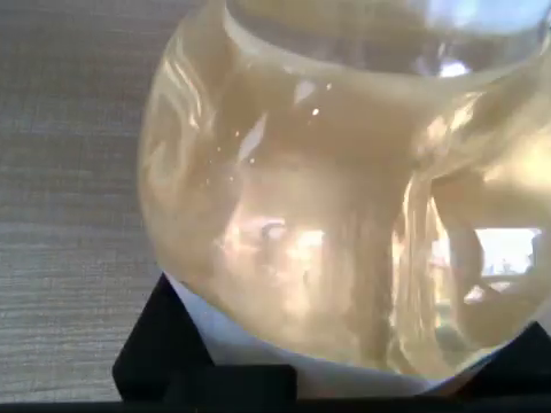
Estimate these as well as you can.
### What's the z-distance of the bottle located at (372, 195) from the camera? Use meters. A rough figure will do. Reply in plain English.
The bottle located at (372, 195) lies at roughly 0.17 meters from the camera.

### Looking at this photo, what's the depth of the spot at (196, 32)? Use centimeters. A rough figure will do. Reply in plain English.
The spot at (196, 32) has a depth from the camera of 19 centimeters.

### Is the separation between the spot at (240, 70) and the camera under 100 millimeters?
no

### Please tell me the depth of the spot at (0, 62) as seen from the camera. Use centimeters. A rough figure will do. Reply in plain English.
Measured from the camera, the spot at (0, 62) is 17 centimeters away.

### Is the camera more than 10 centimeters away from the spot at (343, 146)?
yes

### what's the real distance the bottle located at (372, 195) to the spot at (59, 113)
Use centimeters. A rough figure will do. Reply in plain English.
In the real scene, the bottle located at (372, 195) and the spot at (59, 113) are separated by 15 centimeters, point to point.

